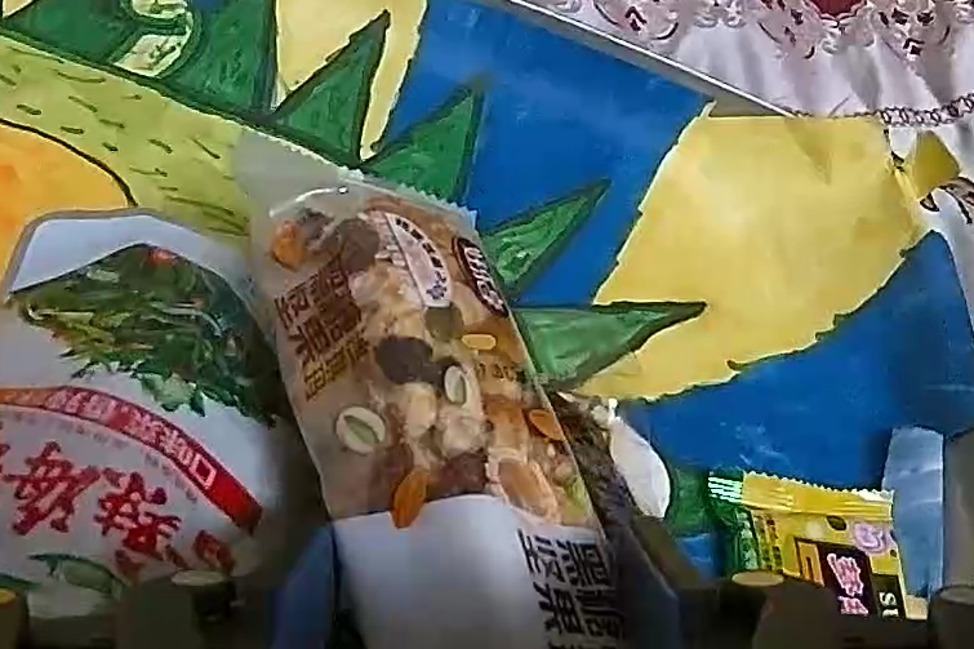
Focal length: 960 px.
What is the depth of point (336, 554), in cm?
13.8
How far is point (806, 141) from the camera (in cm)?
31.1
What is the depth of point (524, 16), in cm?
29.5
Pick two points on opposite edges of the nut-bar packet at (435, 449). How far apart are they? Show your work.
True size ≈ 3.9 cm
Opposite edges: (322, 484), (554, 414)
Size in pixels = √((554 - 322)² + (484 - 414)²) = 242 px
